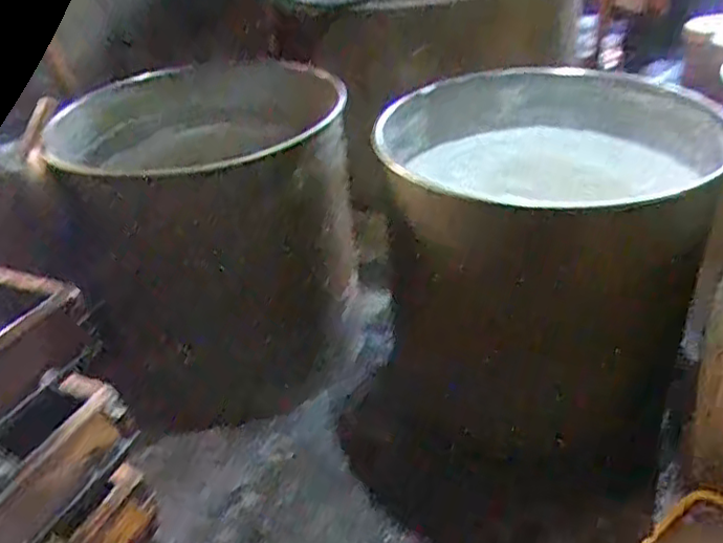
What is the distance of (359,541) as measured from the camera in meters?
1.547

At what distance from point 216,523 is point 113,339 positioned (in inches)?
22.05

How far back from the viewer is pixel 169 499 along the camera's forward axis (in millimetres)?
1609

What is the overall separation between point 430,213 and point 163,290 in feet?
2.262

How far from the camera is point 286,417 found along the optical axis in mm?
1765

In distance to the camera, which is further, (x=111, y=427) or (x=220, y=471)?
(x=220, y=471)

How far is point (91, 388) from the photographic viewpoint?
0.707m

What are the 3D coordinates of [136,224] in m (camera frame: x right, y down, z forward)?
(-0.517, -0.107, 1.529)

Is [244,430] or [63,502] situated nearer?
[63,502]

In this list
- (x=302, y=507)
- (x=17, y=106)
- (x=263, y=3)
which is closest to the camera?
(x=302, y=507)

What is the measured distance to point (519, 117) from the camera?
5.428 feet

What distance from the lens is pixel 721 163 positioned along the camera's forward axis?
1.450 m

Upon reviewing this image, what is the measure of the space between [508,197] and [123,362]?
114.4 cm

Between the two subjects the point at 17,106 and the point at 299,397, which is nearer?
the point at 299,397

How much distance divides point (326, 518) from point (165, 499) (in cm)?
39.5

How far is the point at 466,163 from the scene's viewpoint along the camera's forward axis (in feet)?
5.953

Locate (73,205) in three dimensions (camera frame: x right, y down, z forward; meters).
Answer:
(-0.686, -0.156, 1.585)

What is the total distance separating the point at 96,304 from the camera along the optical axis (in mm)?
1766

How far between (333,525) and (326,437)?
213mm

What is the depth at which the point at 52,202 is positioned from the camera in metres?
1.616

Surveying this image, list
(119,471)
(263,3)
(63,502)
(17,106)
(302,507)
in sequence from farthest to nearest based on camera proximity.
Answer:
(17,106), (263,3), (302,507), (119,471), (63,502)

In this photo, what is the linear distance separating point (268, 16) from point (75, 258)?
2.610 feet

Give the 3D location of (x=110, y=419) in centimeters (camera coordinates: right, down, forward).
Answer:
(-26.5, 15.7, 70.2)
